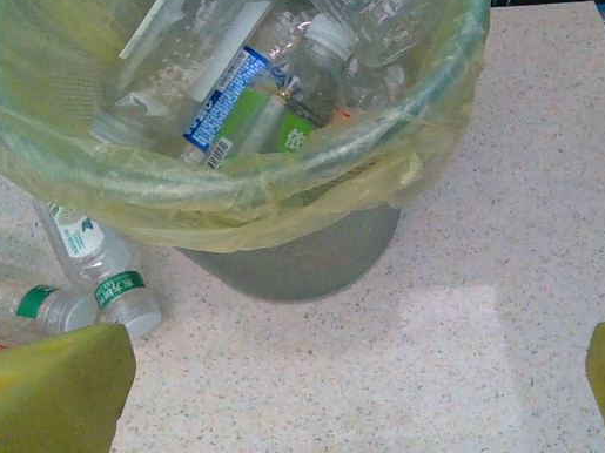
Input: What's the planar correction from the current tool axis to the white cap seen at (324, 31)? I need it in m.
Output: In the gripper's own frame, pointing the fingers straight at the white cap seen at (324, 31) calls for a shift of 0.019 m to the left and 0.027 m up.
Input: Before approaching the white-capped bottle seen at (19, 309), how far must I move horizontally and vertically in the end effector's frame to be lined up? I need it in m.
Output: Aligning the claw with the white-capped bottle seen at (19, 309) in the gripper frame takes 0.280 m to the left and 0.196 m down.
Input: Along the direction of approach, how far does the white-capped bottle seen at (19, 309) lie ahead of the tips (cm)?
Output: 22.2 cm.
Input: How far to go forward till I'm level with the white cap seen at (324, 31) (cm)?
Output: Around 22.5 cm forward.
